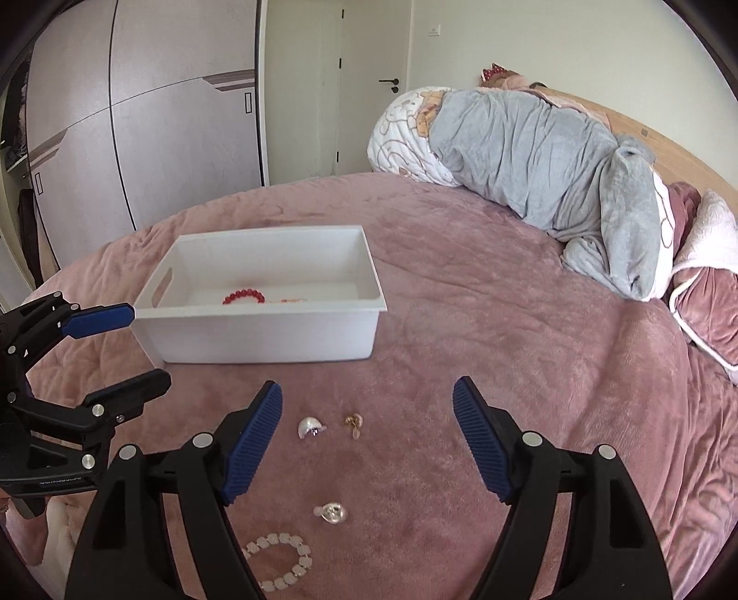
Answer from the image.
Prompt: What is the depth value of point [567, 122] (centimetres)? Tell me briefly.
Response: Point [567, 122] has a depth from the camera of 54.3 centimetres.

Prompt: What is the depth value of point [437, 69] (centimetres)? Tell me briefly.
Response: Point [437, 69] has a depth from the camera of 124.0 centimetres.

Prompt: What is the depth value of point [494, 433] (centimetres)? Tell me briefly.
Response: Point [494, 433] has a depth from the camera of 7.6 centimetres.

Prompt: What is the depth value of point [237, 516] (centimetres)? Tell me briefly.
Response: Point [237, 516] has a depth from the camera of 17.8 centimetres.

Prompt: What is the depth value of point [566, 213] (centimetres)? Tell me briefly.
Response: Point [566, 213] has a depth from the camera of 60.4 centimetres.

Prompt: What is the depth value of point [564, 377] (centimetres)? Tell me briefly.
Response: Point [564, 377] has a depth from the camera of 29.3 centimetres.

